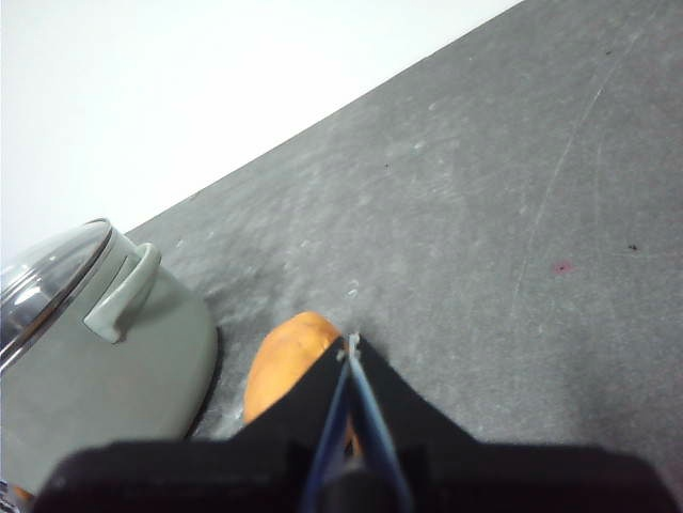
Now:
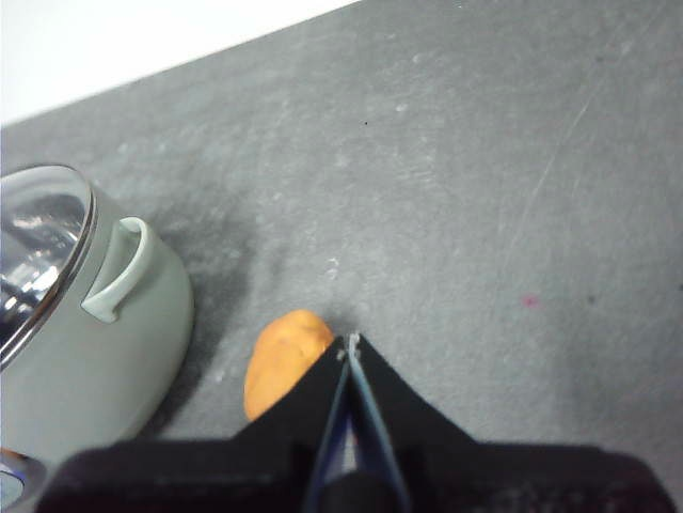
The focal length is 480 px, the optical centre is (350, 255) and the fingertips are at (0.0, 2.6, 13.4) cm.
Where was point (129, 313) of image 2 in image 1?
[137, 336]
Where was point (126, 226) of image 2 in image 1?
[136, 252]
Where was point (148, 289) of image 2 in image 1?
[161, 317]
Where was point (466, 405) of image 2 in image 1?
[499, 385]
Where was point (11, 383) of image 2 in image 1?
[9, 394]
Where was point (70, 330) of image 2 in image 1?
[70, 346]
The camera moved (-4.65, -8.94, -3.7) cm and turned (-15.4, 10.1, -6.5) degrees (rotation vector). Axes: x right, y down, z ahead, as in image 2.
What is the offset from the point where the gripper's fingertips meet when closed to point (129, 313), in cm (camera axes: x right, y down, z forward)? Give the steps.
Same point in image 1: (137, 336)
Lens distortion: small
Corrected for the turn = (137, 336) rotated by (15.4, -10.1, 6.5) degrees = (25, 175)
Disparity in y = 175 - 313 = -138 px
Pixels from centre = 175 - 255 = -80 px
Depth = (focal length · move down - pixels from centre · move ahead) / disparity = (480 · (-8.94) - (-80) · (-3.7)) / (-138) = (-4291.2 - 296) / (-138) = -4587.2 / (-138) = 33.2 cm
Right of the camera = (x - centre x) · depth / focal length = (129 - 350) · 33.2 / 480 = -15.3 cm
Down from the camera = (y - centre y) · depth / focal length = (313 - 255) · 33.2 / 480 = 4.0 cm
From the fingertips = (right, down, depth) - fingertips = (-15.3, 4.0, 33.2) - (0.0, 2.6, 13.4) = (-15.3, 1.4, 19.8) cm
Is that point where the fingertips would close? no
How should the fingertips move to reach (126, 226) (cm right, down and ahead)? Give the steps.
Same point in image 1: (136, 252)
Lens distortion: small
Corrected for the turn = (136, 252) rotated by (15.4, -10.1, 6.5) degrees = (20, 78)
Disparity in y = 78 - 226 = -148 px
Pixels from centre = 78 - 255 = -177 px
Depth = (focal length · move down - pixels from centre · move ahead) / disparity = (480 · (-8.94) - (-177) · (-3.7)) / (-148) = (-4291.2 - 654.9) / (-148) = -4946.1 / (-148) = 33.4 cm
Right of the camera ≈ -15.4 cm
Down from the camera ≈ -2.0 cm
From the fingertips = (right, down, depth) - fingertips = (-15.4, -2.0, 33.4) - (0.0, 2.6, 13.4) = (-15.4, -4.6, 20.0) cm
Is that point where the fingertips would close? no
